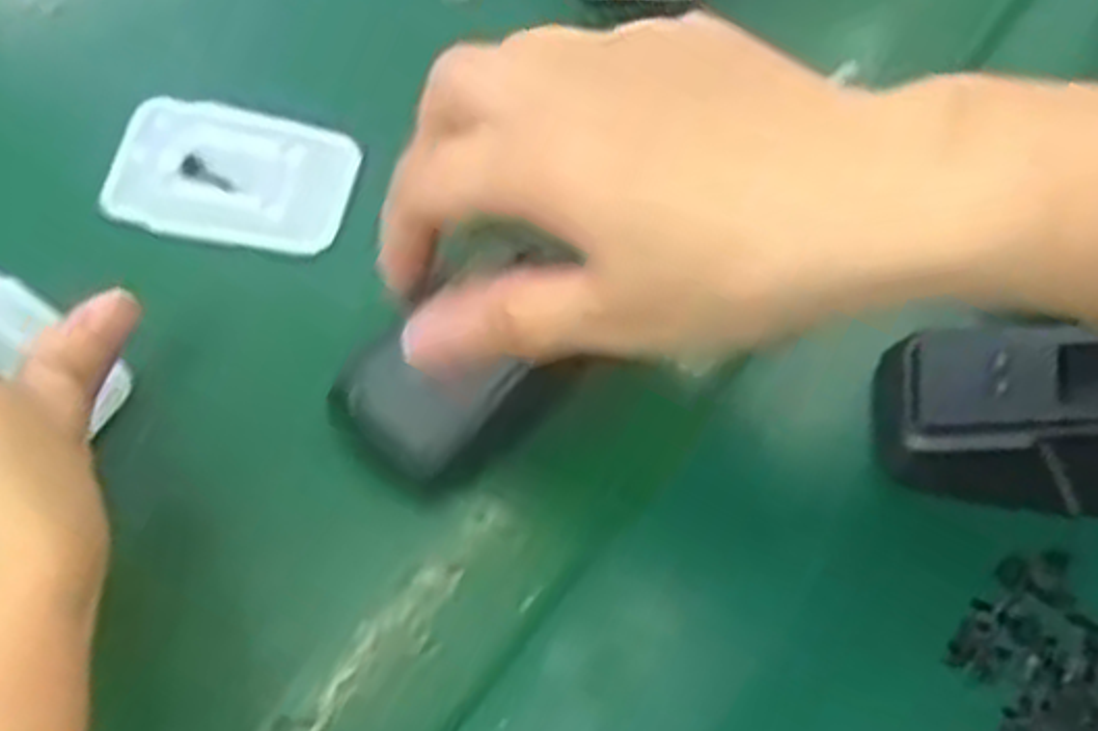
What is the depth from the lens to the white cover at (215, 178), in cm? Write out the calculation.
Edges: (113, 155), (349, 202)
Real span across the view ~ 7.0 cm
Apparent span = sqrt((349 - 113)**2 + (202 - 155)**2) = 241 px
Focal length ~ 1420 px
Distance from the camera = focal length * real span / apparent span = 1420 * 7.0 / 241 = 41.2 cm
